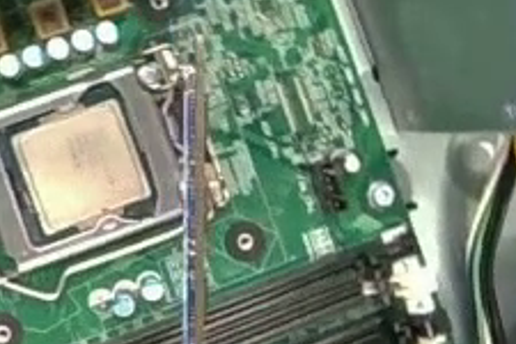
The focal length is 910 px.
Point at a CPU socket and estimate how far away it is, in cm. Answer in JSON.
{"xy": [74, 166], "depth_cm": 25.9}
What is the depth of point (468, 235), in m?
0.270
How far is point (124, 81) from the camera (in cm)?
26.3
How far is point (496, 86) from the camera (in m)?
0.213
